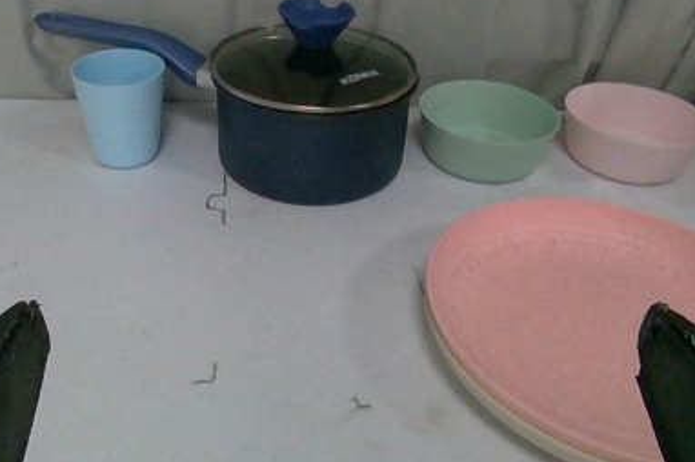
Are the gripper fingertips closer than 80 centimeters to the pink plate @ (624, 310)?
Yep
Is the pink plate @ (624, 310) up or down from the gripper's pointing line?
Down
